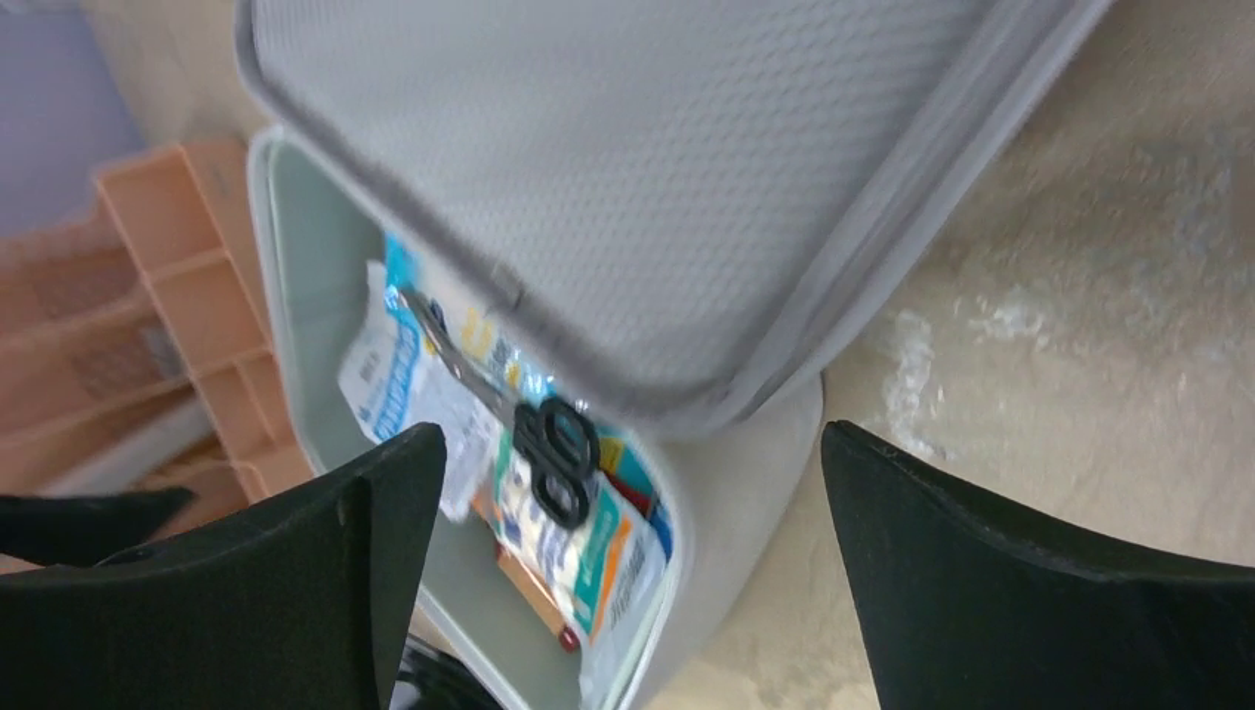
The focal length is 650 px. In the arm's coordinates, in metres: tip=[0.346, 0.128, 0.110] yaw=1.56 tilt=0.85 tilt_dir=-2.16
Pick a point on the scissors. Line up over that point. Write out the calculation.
Scissors: at (555, 432)
Going straight down, the gripper lands at: (632, 431)
Offset right in the picture ≈ -0.085 m
Offset up in the picture ≈ -0.059 m
Picture right, in the arm's axes = (cos(yaw), sin(yaw)) = (cos(1.56), sin(1.56)) = (0.011, 1.000)
Picture up, in the arm's axes = (-sin(yaw), cos(yaw)) = (-1.000, 0.011)
Move = offset right × picture right + offset up × picture up = -0.085 × (0.011, 1.000) + (-0.059) × (-1.000, 0.011) = (0.058, -0.086) m
Target = tip + move = (0.346, 0.128) + (0.058, -0.086) = (0.404, 0.042) m
Length of the move = √(0.058² + (-0.086)²) = 0.104 m
Lined up to begin with (within 0.02 m)? 0.104 ≥ 0.02, so no
